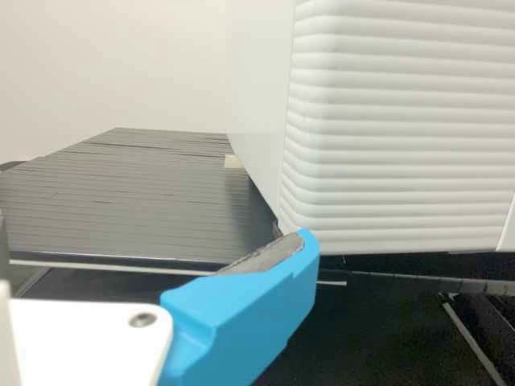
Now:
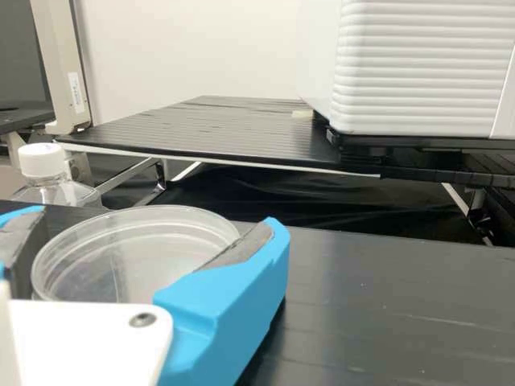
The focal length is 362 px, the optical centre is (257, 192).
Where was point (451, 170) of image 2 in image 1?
[435, 276]
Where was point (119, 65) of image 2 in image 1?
[13, 89]
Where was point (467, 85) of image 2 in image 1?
[471, 188]
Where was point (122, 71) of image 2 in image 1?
[17, 95]
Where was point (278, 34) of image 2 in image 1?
[203, 60]
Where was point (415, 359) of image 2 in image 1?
out of view
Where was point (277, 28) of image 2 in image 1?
[201, 53]
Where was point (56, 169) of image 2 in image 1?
out of view
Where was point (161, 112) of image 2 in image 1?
[54, 164]
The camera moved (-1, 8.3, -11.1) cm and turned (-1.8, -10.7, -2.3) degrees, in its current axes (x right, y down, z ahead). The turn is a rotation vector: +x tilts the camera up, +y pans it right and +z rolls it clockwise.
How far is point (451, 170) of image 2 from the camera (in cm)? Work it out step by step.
Match in image 1: (435, 276)
Lens distortion: small
With the camera's turn undone = (435, 276) rotated by (1.8, 10.7, 2.3) degrees = (523, 283)
Disparity in y = 283 − 170 = 113 px
Pixels from centre = 283 − 192 = 91 px
Depth = (focal length × move down − pixels from centre × move ahead) / disparity = (362 × 8.3 − 91 × (-11.1)) / 113 = (3004.6 − (-1010.1)) / 113 = 4014.7 / 113 = 35.5 cm
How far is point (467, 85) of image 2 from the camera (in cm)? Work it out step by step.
Match in image 1: (471, 188)
Lens distortion: small
With the camera's turn undone = (471, 188) rotated by (1.8, 10.7, 2.3) degrees = (575, 187)
Disparity in x = 575 − 467 = 108 px
Pixels from centre = 575 − 257 = 318 px
Depth = (focal length × move right − pixels from centre × move ahead) / disparity = (362 × (-1) − 318 × (-11.1)) / 108 = (-362 − (-3529.8)) / 108 = 3167.8 / 108 = 29.3 cm
